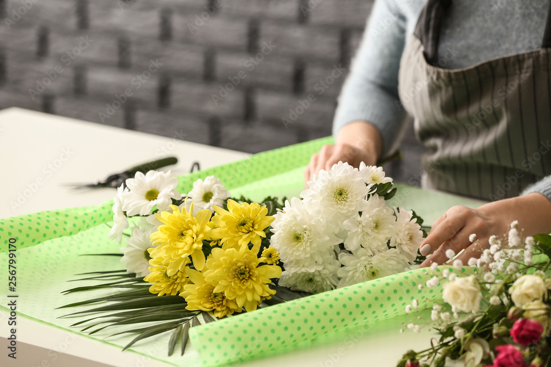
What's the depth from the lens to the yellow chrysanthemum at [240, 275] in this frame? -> 71.3 centimetres
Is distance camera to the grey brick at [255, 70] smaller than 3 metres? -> yes
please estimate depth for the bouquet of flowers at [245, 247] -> 71.2 centimetres
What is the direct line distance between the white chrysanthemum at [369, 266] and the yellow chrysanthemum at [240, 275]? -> 13.2 centimetres
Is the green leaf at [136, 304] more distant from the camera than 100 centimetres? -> no
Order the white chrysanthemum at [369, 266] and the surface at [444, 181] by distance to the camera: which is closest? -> the white chrysanthemum at [369, 266]
